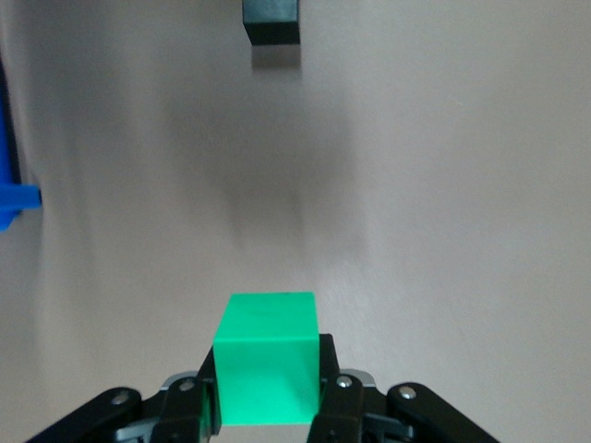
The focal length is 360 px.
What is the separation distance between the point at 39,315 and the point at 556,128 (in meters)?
0.408

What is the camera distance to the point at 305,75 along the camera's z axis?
25.1 cm

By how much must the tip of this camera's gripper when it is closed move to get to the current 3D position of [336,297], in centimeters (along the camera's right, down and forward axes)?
(3.9, -0.5, 10.0)

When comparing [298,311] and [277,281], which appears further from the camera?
[277,281]

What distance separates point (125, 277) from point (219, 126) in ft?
0.443

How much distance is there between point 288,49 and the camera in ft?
0.819

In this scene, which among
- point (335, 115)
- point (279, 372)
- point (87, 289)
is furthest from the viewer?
point (87, 289)

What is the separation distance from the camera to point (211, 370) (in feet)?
0.418

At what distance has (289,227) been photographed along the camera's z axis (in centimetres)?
26.1

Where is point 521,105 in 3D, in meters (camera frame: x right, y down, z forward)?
(0.155, -0.082, 0.246)

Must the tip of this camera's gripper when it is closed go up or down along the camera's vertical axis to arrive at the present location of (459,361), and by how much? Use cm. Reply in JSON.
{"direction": "down", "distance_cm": 4.3}

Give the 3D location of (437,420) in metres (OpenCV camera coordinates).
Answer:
(0.037, 0.053, 0.095)

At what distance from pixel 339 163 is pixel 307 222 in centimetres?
4.8

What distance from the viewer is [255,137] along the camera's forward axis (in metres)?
0.255

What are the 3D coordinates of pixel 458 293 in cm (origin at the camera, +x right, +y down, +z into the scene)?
(11.7, 5.2, 25.9)

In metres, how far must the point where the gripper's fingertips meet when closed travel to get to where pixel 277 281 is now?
0.103

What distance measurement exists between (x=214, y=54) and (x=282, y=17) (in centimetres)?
6.6

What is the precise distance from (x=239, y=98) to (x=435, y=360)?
0.785 ft

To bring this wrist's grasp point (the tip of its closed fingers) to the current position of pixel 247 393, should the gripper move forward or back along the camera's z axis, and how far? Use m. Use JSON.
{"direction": "back", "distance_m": 0.046}

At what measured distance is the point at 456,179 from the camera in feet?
0.827

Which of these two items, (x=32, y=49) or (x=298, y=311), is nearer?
(x=298, y=311)

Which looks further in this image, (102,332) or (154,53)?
(102,332)

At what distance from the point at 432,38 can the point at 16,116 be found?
308mm

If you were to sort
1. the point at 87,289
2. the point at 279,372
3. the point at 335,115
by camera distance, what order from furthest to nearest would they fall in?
the point at 87,289, the point at 335,115, the point at 279,372

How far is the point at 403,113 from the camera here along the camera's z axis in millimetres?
250

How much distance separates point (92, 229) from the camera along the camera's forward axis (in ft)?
0.885

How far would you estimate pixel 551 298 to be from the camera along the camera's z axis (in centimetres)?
25.5
